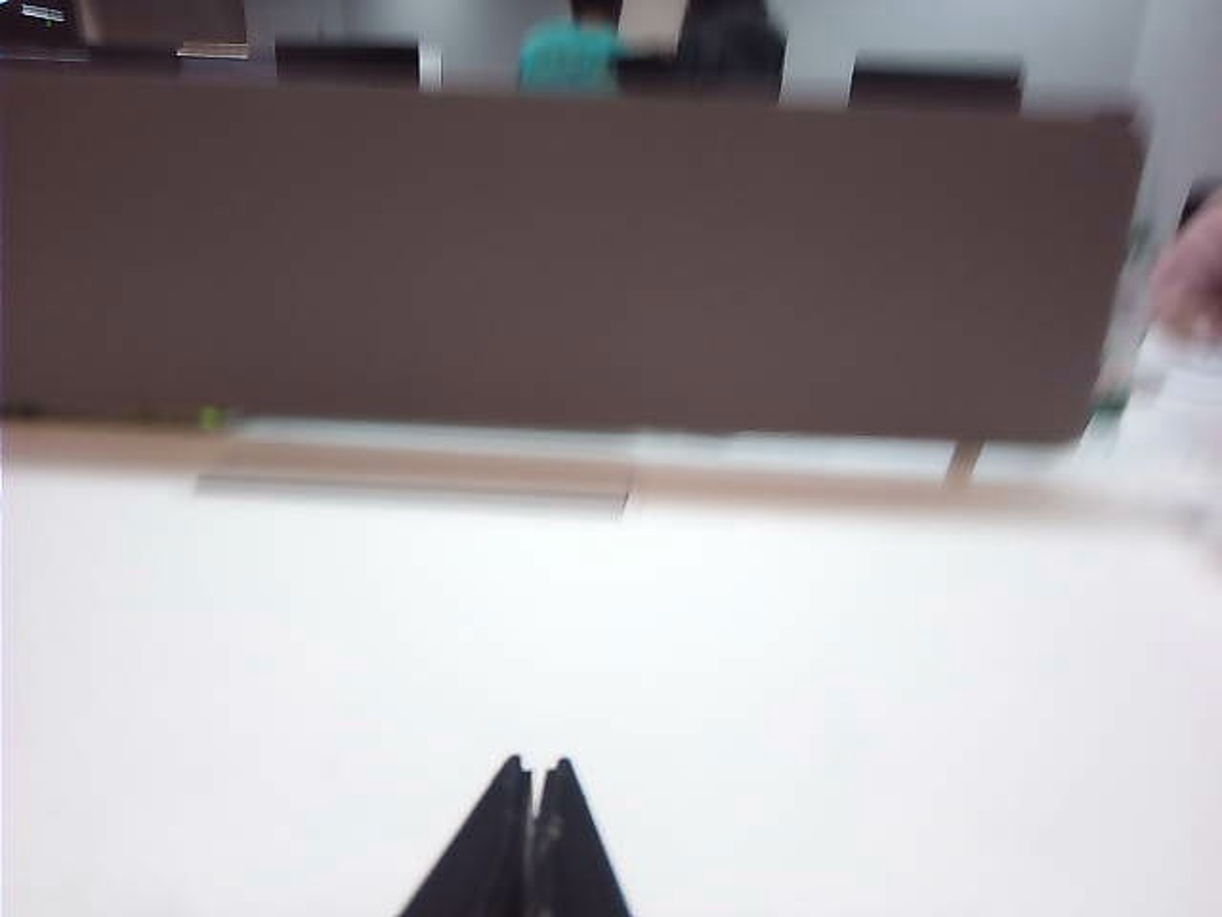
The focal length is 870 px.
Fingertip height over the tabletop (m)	0.232
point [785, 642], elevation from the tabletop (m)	0.000
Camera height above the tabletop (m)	0.300
